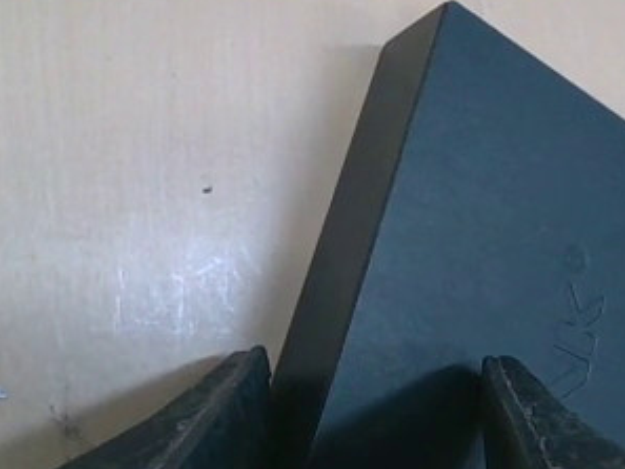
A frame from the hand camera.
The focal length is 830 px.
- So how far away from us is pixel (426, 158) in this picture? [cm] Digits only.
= 14.7
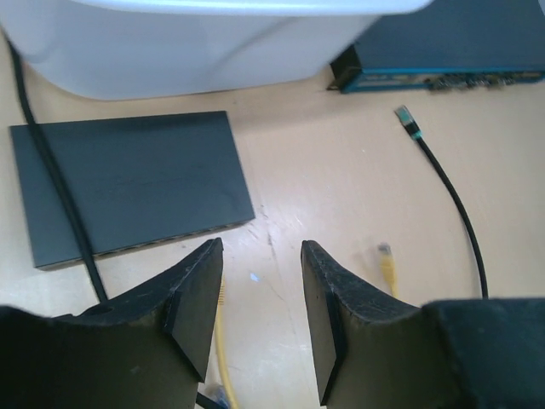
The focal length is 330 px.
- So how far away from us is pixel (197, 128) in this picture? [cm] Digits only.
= 27.8
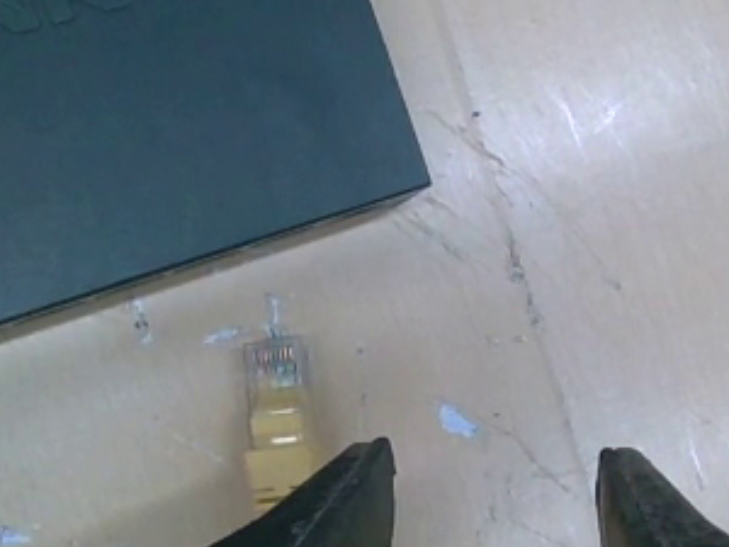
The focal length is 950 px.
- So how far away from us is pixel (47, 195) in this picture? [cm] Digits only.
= 17.1
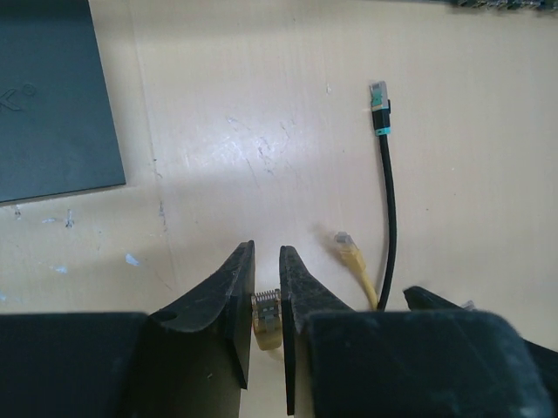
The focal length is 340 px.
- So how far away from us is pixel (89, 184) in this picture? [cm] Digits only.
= 18.3
